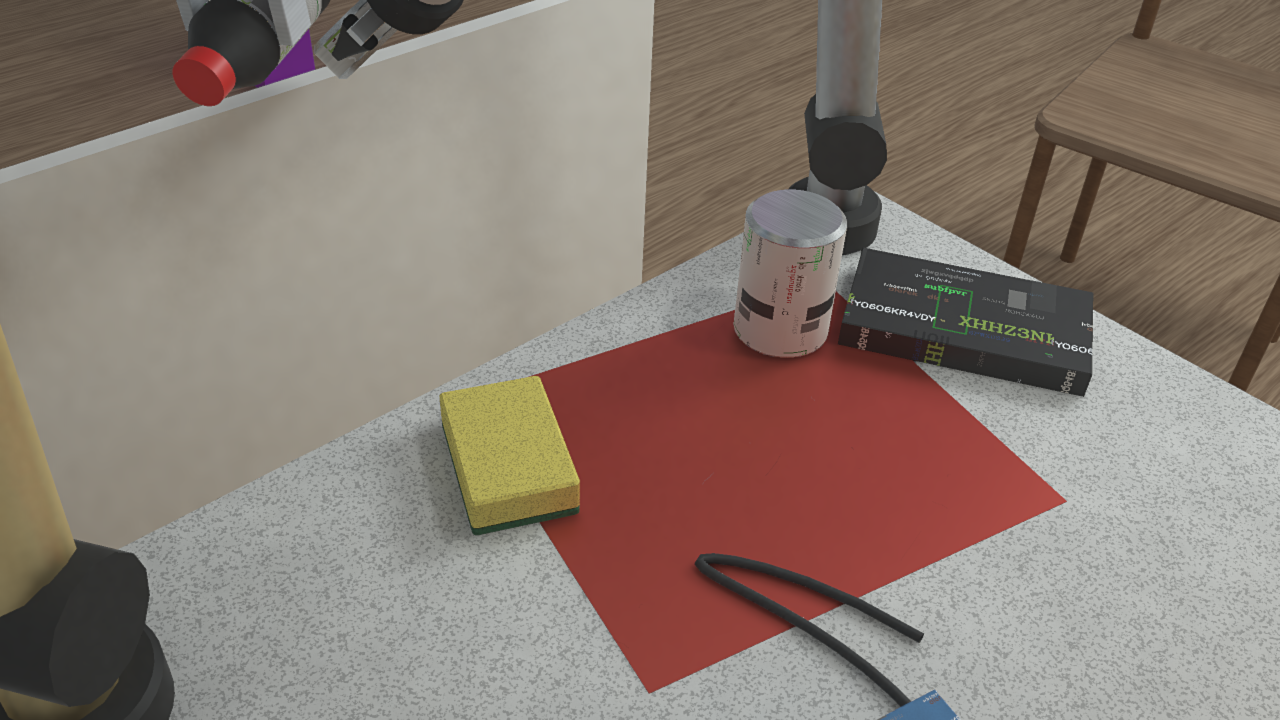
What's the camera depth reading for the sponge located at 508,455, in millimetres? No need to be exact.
770 mm
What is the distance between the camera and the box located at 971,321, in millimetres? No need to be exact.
909 mm
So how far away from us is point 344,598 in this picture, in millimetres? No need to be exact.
716 mm
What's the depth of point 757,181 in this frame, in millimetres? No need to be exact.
2461 mm
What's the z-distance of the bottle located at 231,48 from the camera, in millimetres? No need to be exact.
647 mm
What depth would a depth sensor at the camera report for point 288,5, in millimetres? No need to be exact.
656 mm
